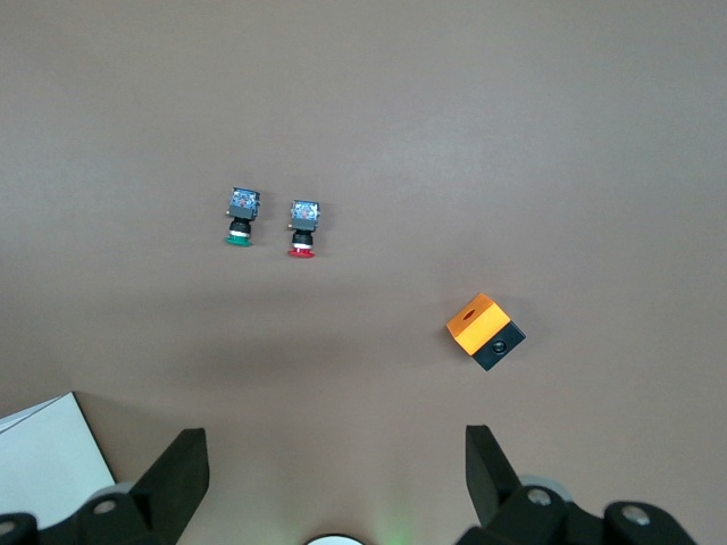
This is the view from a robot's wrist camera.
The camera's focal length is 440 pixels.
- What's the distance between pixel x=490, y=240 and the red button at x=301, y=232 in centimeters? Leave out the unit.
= 27.3
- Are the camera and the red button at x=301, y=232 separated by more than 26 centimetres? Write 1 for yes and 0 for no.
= 1
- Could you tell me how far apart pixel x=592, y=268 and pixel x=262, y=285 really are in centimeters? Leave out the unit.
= 48.8
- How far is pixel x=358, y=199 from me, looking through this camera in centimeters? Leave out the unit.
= 63.5
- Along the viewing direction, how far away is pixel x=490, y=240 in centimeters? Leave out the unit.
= 64.1
